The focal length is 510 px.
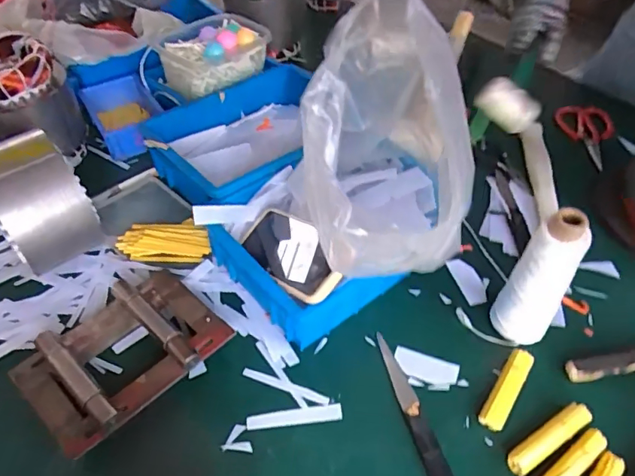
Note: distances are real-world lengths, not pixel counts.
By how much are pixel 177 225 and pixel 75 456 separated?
1.040 ft

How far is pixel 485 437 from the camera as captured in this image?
50.9 cm

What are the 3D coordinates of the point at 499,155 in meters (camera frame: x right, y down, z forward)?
(0.282, -0.126, 0.809)

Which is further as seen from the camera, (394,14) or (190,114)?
(190,114)

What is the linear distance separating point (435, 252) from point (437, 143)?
257mm

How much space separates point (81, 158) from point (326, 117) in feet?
1.628

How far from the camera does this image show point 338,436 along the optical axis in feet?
1.652

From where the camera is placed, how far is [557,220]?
487mm

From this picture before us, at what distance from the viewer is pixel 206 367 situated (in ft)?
1.825

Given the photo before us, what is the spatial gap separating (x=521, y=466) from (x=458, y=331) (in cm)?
16.4

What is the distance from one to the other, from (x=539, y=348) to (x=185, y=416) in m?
0.397

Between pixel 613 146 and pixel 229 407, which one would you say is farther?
pixel 613 146

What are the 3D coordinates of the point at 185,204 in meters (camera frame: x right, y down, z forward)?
(-0.193, -0.048, 0.742)

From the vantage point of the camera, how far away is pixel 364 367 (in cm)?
56.0

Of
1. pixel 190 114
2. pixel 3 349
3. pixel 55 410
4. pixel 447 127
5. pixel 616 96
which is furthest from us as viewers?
pixel 616 96

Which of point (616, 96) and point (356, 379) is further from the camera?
point (616, 96)

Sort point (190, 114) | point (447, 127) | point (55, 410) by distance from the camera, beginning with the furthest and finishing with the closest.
point (190, 114)
point (55, 410)
point (447, 127)

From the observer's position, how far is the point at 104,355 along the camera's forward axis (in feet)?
1.840

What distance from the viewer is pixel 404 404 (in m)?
0.526

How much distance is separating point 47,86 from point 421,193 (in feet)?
1.697

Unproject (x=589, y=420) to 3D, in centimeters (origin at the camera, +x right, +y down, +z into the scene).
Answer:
(27.2, 18.3, 50.7)

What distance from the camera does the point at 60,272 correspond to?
25.20 inches

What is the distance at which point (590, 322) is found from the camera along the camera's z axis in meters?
0.614
